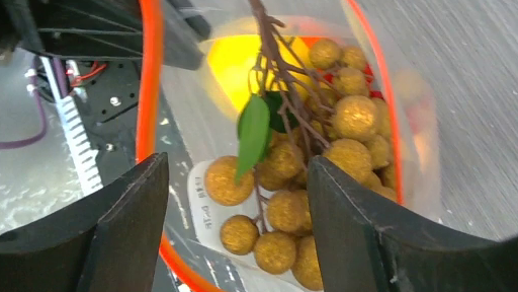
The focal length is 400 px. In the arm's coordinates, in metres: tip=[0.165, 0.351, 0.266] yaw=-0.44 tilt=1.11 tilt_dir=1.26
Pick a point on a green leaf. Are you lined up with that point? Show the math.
Green leaf: at (253, 129)
Going straight down, the gripper lands at: (269, 172)
Gap right in the image ≈ -0.004 m
Gap up in the image ≈ 0.020 m
Image right, in the arm's axes = (cos(yaw), sin(yaw)) = (cos(-0.44), sin(-0.44)) = (0.905, -0.426)
Image up, in the arm's axes = (-sin(yaw), cos(yaw)) = (0.426, 0.905)
Move = gap right · image right + gap up · image up = -0.004 · (0.905, -0.426) + 0.020 · (0.426, 0.905) = (0.005, 0.020) m
Target = tip + move = (0.165, 0.351) + (0.005, 0.020) = (0.170, 0.371) m
Length of the move = √(0.005² + 0.020²) = 0.021 m
Lined up (within 0.02 m)? 0.021 ≥ 0.02, so no
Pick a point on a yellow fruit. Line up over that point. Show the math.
Yellow fruit: at (240, 234)
Going straight down, the gripper lands at: (269, 172)
Gap right in the image ≈ -0.014 m
Gap up in the image ≈ -0.031 m
Image right, in the arm's axes = (cos(yaw), sin(yaw)) = (cos(-0.44), sin(-0.44)) = (0.905, -0.426)
Image up, in the arm's axes = (-sin(yaw), cos(yaw)) = (0.426, 0.905)
Move = gap right · image right + gap up · image up = -0.014 · (0.905, -0.426) + (-0.031) · (0.426, 0.905) = (-0.026, -0.022) m
Target = tip + move = (0.165, 0.351) + (-0.026, -0.022) = (0.139, 0.329) m
Length of the move = √((-0.026)² + (-0.022)²) = 0.034 m
Lined up before the move (within 0.02 m)? 0.034 ≥ 0.02, so no
